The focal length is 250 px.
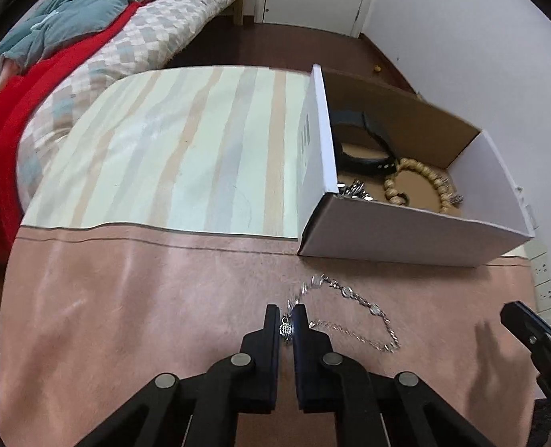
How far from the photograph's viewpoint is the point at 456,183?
0.204 m

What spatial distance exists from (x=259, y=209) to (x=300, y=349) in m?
0.105

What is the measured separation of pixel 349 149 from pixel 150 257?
18.1 cm

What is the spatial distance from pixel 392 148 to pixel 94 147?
0.261 m

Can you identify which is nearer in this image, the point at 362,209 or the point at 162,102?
the point at 362,209

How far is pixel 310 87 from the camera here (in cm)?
15.2

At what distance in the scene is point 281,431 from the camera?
0.329ft

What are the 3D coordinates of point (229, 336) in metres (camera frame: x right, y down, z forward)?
(-0.026, 0.062, 0.125)

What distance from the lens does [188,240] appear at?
0.149 m

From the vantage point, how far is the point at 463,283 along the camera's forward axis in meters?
0.157

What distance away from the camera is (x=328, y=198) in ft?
0.318

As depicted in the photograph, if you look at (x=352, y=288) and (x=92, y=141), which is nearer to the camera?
(x=352, y=288)

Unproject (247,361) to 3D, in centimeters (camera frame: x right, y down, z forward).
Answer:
(-0.9, 4.3, 6.8)

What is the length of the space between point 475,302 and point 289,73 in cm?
31.7

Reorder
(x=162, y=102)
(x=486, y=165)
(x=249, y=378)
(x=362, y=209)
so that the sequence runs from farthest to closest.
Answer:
(x=162, y=102) > (x=486, y=165) > (x=362, y=209) > (x=249, y=378)

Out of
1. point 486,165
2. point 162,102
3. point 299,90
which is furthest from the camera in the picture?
point 299,90

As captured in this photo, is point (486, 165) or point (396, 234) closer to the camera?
point (396, 234)

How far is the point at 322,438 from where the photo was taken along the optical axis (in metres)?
0.099

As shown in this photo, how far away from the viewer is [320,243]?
0.444ft

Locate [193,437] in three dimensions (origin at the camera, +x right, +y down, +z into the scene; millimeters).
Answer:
(-19, 47, 37)

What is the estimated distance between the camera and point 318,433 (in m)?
0.101

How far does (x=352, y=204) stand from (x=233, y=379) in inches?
3.08

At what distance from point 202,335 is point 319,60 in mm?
1571
